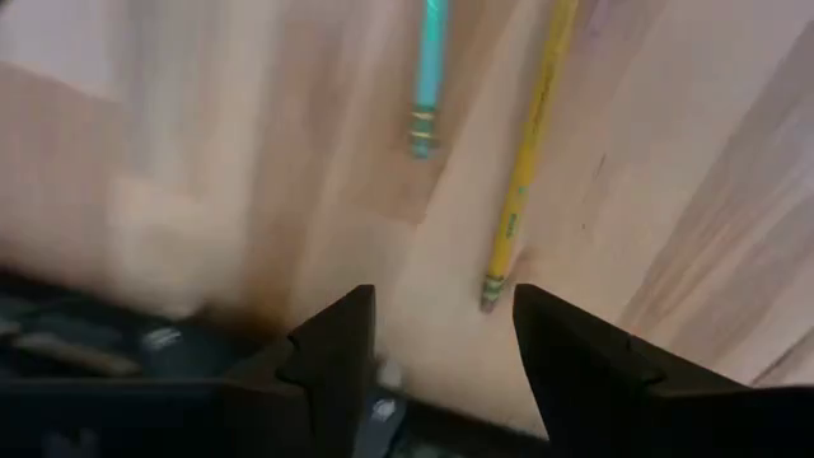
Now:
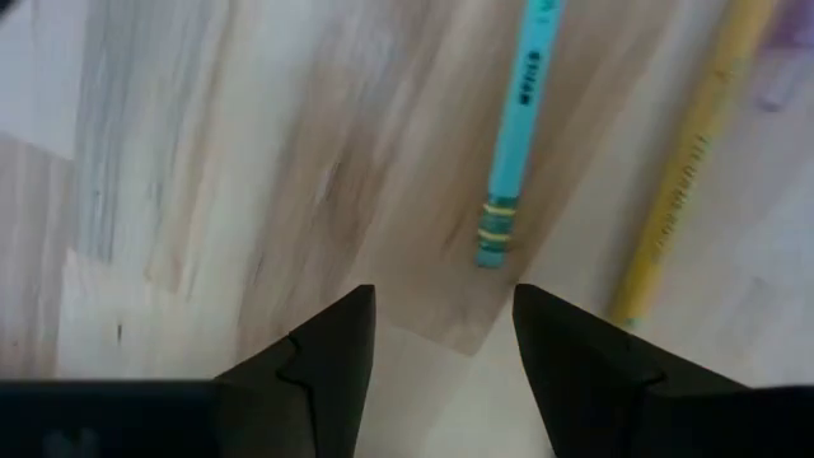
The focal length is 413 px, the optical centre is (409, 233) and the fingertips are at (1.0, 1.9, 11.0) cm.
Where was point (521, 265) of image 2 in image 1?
[447, 148]
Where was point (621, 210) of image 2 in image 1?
[510, 107]
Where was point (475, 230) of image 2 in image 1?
[409, 130]
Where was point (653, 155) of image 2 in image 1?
[526, 67]
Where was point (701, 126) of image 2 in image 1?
[554, 46]
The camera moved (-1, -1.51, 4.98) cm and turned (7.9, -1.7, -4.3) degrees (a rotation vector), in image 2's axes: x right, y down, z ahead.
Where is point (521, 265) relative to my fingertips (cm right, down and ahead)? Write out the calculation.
In image 1: (447, 148)
Lens distortion: small
Corrected for the turn = (447, 148) rotated by (-7.9, 1.7, 4.3) degrees = (463, 209)
Shift in x = 463 − 521 = -58 px
Pixels from centre = 463 − 409 = 54 px
Depth = (focal length × move right − pixels from centre × move ahead) ÷ shift = (413 × (-1) − 54 × 4.98) ÷ (-58) = (-413 − 268.92) ÷ (-58) = -681.92 ÷ (-58) = 11.8 cm
Right of the camera = (x − centre x) × depth ÷ focal length = (521 − 409) × 11.8 ÷ 413 = 3.2 cm
Down from the camera = (y − centre y) × depth ÷ focal length = (265 − 233) × 11.8 ÷ 413 = 0.9 cm
Offset = (right, down, depth) − fingertips = (3.2, 0.9, 11.8) − (1.0, 1.9, 11.0) = (2.2, -1.0, 0.8) cm
Between the fingers? maybe
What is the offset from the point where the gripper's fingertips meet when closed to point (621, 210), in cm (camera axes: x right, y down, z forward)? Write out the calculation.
In image 1: (510, 107)
Lens distortion: small
Corrected for the turn = (510, 107) rotated by (-7.9, 1.7, 4.3) degrees = (527, 174)
Shift in x = 527 − 621 = -94 px
Pixels from centre = 527 − 409 = 118 px
Depth = (focal length × move right − pixels from centre × move ahead) ÷ shift = (413 × (-1) − 118 × 4.98) ÷ (-94) = (-413 − 587.64) ÷ (-94) = -1000.64 ÷ (-94) = 10.6 cm
Right of the camera = (x − centre x) × depth ÷ focal length = (621 − 409) × 10.6 ÷ 413 = 5.4 cm
Down from the camera = (y − centre y) × depth ÷ focal length = (210 − 233) × 10.6 ÷ 413 = -0.6 cm
Offset = (right, down, depth) − fingertips = (5.4, -0.6, 10.6) − (1.0, 1.9, 11.0) = (4.4, -2.5, -0.4) cm
Between the fingers? no
